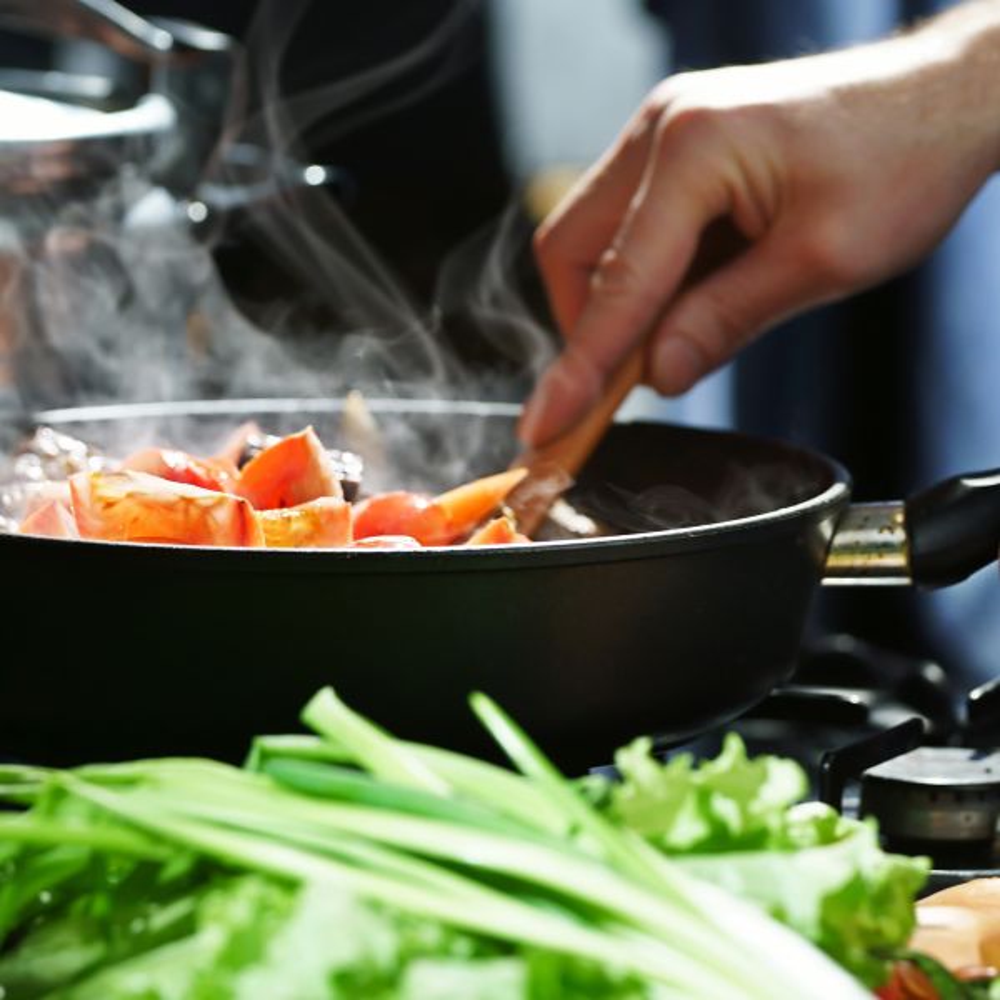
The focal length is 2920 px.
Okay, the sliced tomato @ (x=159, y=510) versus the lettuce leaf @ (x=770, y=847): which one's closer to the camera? The nearer one is the lettuce leaf.
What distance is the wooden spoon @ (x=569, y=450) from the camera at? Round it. Approximately 103 cm.
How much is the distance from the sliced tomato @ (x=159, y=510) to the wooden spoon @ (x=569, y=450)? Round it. 23 cm or so.
